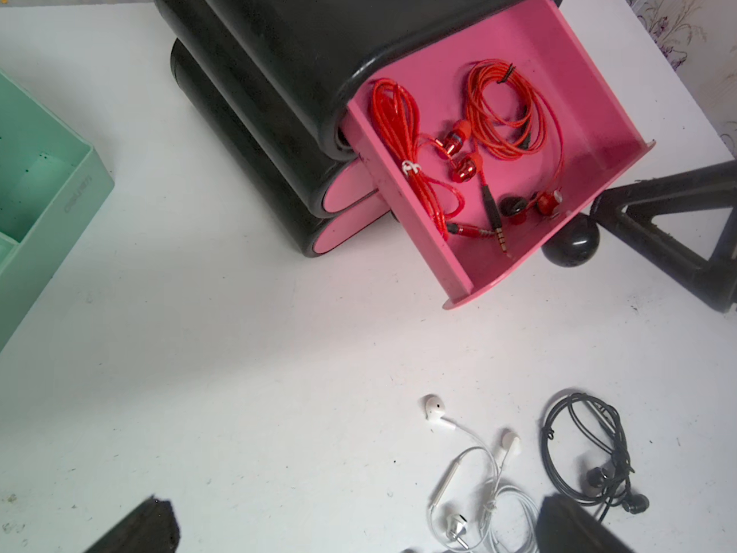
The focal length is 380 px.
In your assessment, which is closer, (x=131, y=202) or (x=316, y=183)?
(x=316, y=183)

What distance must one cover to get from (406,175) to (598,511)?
300 millimetres

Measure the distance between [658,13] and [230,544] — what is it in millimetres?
889

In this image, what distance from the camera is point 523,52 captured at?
0.272 m

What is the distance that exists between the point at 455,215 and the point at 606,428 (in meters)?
0.246

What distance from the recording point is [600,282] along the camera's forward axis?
39.7cm

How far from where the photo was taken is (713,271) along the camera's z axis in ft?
0.600

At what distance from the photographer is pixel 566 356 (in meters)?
0.355

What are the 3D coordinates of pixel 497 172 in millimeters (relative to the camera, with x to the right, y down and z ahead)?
(80, -60, 244)

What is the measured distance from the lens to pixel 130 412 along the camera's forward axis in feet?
0.845

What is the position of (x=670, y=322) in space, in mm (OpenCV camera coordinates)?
(308, 45, 400)

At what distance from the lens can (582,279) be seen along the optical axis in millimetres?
393

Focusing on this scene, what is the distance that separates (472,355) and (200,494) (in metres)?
0.231

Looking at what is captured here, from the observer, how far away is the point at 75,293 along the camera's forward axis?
0.278 meters

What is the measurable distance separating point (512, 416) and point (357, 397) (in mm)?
134

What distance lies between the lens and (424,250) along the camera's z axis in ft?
0.648

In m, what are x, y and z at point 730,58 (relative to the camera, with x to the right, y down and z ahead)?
(0.520, -0.291, 0.581)

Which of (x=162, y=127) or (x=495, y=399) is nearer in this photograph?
(x=495, y=399)

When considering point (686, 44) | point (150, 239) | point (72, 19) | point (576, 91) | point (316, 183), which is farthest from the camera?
point (686, 44)

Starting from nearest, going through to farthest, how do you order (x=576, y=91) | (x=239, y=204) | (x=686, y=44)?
1. (x=576, y=91)
2. (x=239, y=204)
3. (x=686, y=44)

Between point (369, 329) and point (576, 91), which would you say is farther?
point (369, 329)

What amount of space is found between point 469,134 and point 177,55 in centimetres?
24.2

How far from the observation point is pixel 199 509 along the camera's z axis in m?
0.246
